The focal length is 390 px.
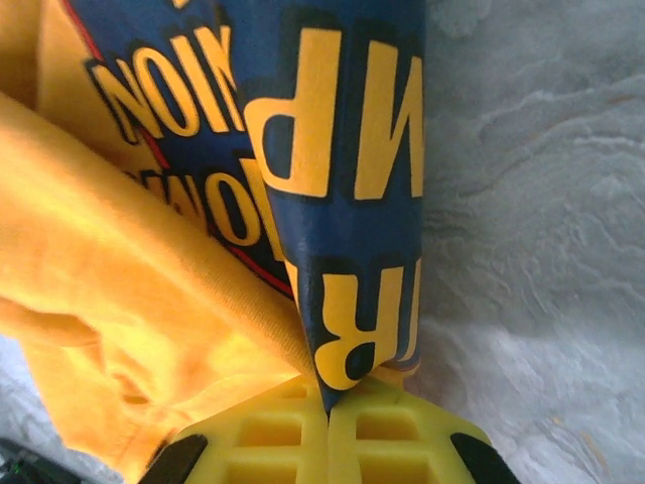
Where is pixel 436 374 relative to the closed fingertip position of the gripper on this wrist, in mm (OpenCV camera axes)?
(32, 3, 22)

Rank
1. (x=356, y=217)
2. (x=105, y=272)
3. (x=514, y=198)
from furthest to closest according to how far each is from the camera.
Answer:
1. (x=105, y=272)
2. (x=514, y=198)
3. (x=356, y=217)

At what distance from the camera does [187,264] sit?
96mm

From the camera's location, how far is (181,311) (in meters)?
0.119

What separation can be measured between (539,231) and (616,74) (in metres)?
0.032

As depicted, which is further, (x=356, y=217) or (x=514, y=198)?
(x=514, y=198)

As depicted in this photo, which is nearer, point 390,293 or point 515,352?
point 390,293

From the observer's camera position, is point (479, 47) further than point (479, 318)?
No

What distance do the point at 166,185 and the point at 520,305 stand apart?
0.099 m

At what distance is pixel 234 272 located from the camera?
0.315ft

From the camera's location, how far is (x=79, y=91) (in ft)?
0.366

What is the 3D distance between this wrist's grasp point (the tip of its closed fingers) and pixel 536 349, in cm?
5.3

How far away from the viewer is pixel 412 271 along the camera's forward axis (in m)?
0.076

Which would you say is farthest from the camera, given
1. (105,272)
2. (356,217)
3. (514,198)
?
(105,272)

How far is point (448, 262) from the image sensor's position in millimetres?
100

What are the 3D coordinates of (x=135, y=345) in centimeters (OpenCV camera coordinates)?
(-6.5, 3.5, 13.5)

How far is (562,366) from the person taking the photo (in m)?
0.095

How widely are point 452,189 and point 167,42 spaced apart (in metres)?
0.074

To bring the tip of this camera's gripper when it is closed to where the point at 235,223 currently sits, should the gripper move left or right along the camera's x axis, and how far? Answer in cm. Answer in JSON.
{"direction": "left", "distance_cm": 2.4}

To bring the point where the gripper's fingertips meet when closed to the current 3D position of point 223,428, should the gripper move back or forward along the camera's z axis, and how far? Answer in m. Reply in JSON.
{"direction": "back", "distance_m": 0.027}

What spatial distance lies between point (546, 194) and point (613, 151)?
0.014 metres

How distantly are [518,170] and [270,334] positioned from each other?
6.5 cm

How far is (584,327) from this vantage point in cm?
8.9

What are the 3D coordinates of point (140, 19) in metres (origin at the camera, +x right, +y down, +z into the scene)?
(-0.043, -0.052, 0.090)

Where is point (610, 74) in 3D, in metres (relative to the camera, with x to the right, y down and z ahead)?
(0.052, -0.030, 0.070)

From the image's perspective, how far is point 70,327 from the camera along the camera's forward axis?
152mm

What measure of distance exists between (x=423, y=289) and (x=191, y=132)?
73 millimetres
